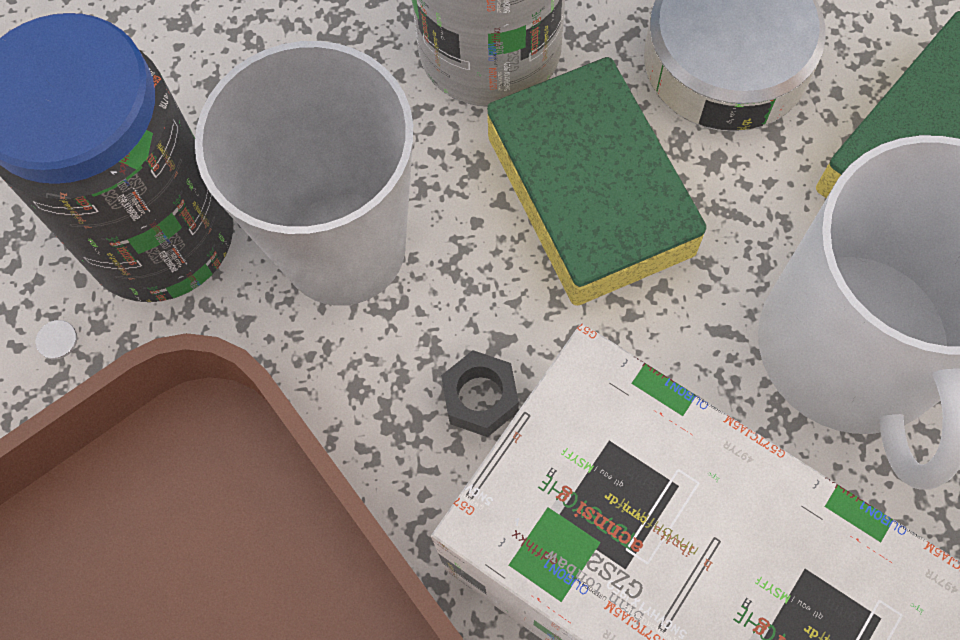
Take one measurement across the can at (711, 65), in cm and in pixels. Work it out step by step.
True span: about 8.2 cm
Endpoints: (645, 65), (816, 65)
Span in the image = 816 - 645 = 171 px
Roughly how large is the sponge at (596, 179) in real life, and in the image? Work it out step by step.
True span: about 10.6 cm
Endpoints: (546, 80), (645, 276)
Span in the image = sqrt((645 - 546)^2 + (276 - 80)^2) = 220 px
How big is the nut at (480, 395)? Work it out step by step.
True span: about 3.9 cm
Endpoints: (472, 351), (488, 435)
Span in the image = sqrt((488 - 472)^2 + (435 - 351)^2) = 86 px
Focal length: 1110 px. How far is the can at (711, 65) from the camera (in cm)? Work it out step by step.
Distance = focal length * true span / span in the image = 1110 * 8.2 / 171 = 53.2 cm
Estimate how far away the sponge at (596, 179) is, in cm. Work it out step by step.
Distance = focal length * true span / span in the image = 1110 * 10.6 / 220 = 53.5 cm
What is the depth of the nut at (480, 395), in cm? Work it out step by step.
Distance = focal length * true span / span in the image = 1110 * 3.9 / 86 = 50.3 cm
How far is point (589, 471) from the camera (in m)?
0.401
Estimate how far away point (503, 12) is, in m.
0.487
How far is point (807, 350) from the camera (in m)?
0.457
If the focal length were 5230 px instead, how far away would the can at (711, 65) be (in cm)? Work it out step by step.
Distance = focal length * true span / span in the image = 5230 * 8.2 / 171 = 250.8 cm
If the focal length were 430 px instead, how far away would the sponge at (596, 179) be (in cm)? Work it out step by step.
Distance = focal length * true span / span in the image = 430 * 10.6 / 220 = 20.7 cm
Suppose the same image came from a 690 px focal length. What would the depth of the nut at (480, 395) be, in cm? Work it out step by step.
Distance = focal length * true span / span in the image = 690 * 3.9 / 86 = 31.3 cm
